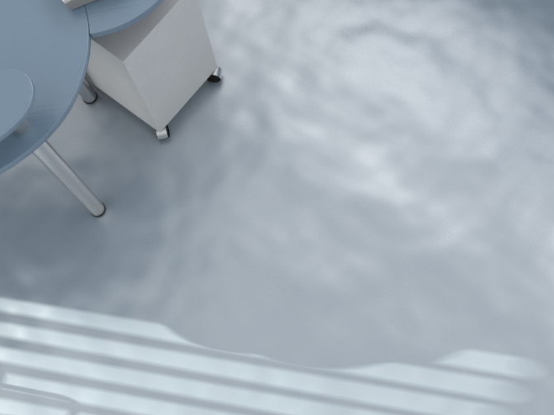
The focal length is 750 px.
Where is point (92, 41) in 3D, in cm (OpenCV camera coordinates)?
(-60, -54, 243)

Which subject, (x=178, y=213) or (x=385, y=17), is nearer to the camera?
(x=178, y=213)

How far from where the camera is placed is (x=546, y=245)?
271 cm

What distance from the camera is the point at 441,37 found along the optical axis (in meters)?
3.01

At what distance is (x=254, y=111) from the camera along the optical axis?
296 centimetres

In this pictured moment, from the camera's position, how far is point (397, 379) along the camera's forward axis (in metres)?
2.59

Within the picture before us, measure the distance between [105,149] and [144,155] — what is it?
0.16m

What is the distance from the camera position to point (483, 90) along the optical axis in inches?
115

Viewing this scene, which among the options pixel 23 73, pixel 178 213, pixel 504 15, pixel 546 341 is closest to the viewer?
pixel 23 73

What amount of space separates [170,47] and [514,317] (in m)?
1.53

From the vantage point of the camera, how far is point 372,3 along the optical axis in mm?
3083

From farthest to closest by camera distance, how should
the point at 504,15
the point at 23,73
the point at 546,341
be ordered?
the point at 504,15 > the point at 546,341 > the point at 23,73

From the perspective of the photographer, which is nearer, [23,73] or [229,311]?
[23,73]

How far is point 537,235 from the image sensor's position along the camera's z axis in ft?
8.92

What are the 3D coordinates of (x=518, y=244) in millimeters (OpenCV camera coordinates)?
(880, 137, 2713)

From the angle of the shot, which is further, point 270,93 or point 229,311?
point 270,93

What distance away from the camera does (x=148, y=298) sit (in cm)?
274

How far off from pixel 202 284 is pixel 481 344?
1.02 m

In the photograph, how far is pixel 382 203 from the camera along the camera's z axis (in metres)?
2.80

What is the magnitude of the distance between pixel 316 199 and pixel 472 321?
720 millimetres

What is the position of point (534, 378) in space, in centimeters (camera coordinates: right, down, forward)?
(89, 59, 256)

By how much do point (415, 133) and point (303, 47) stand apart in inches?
23.0

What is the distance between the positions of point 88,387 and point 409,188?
138 centimetres
